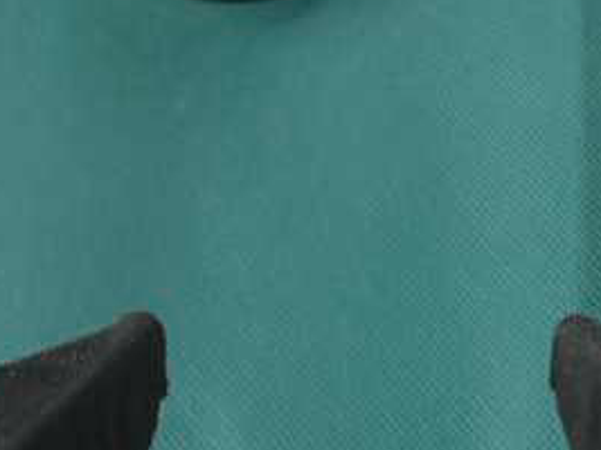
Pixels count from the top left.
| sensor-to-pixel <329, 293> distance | 29.1 centimeters |
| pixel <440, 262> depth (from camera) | 29.4 centimeters |
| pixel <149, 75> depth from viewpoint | 31.1 centimeters |
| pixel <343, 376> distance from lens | 28.4 centimeters |
